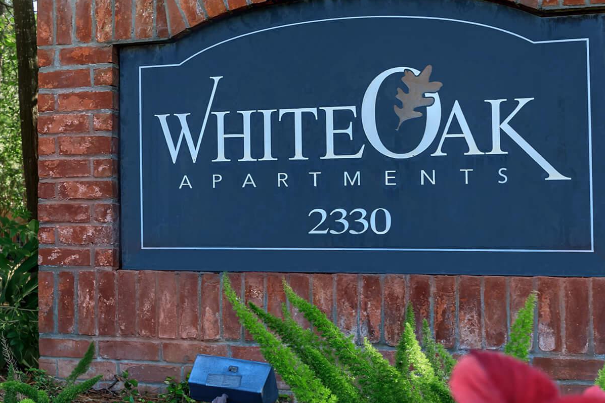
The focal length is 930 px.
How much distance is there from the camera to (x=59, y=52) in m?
4.05

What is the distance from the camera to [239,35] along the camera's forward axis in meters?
3.86

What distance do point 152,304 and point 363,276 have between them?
92 centimetres

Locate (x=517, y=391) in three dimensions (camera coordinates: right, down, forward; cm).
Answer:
(19, 17, 83)

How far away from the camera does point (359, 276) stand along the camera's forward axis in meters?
3.66

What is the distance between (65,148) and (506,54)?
1.90 m

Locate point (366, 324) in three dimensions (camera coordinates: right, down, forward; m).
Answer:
(0.25, 0.48, 3.64)

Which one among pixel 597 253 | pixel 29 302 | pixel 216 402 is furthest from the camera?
pixel 29 302

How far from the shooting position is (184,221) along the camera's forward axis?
391 cm

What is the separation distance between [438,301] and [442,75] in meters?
0.87

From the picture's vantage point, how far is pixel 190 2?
3.88 m

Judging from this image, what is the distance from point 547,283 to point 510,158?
1.59 feet

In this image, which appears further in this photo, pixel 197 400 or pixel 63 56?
pixel 63 56

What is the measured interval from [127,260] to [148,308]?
240 millimetres

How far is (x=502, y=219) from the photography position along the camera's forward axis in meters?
3.55

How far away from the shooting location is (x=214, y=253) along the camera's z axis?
3858 mm

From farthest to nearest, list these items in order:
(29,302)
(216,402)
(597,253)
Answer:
1. (29,302)
2. (597,253)
3. (216,402)

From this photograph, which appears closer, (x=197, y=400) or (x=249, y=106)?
(x=197, y=400)

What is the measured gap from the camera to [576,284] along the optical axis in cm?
343

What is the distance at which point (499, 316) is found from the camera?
11.5 ft

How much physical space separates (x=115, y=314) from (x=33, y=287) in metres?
0.81

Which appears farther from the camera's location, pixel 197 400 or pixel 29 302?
pixel 29 302

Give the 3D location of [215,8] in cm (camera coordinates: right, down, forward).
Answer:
(-37, -81, 385)
